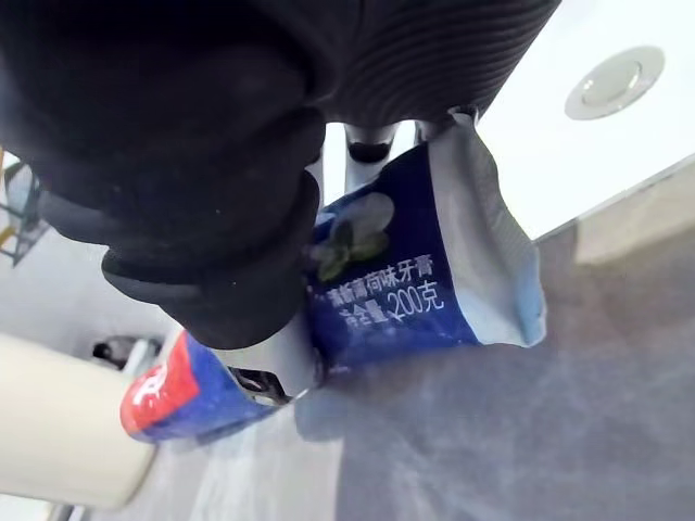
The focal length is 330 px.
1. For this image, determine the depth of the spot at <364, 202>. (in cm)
10.5 cm
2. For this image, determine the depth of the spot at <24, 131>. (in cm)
5.1 cm
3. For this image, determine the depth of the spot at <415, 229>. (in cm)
9.3 cm
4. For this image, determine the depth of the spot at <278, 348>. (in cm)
9.9 cm
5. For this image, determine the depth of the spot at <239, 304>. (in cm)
8.0 cm
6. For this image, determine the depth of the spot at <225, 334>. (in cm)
9.0 cm
